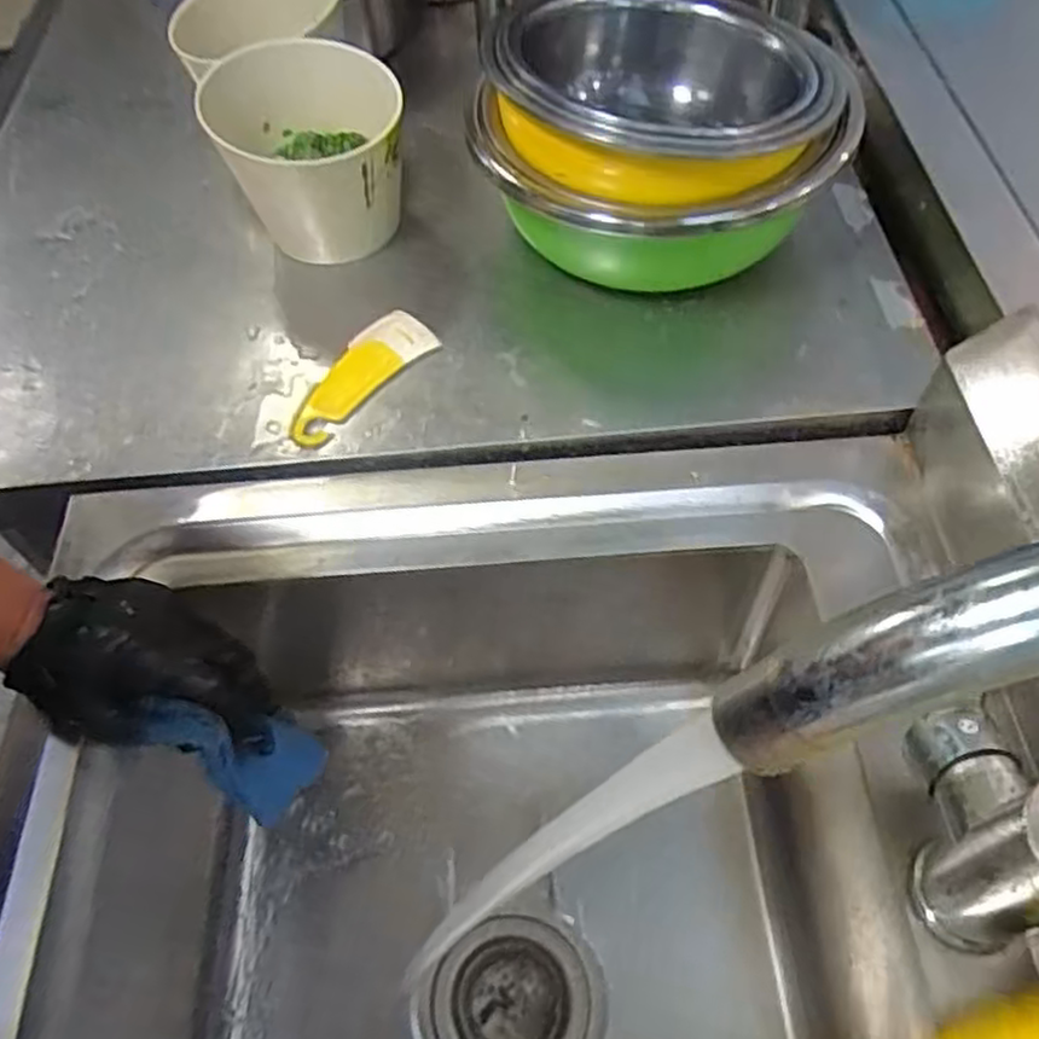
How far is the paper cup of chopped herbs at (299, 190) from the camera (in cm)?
65.5
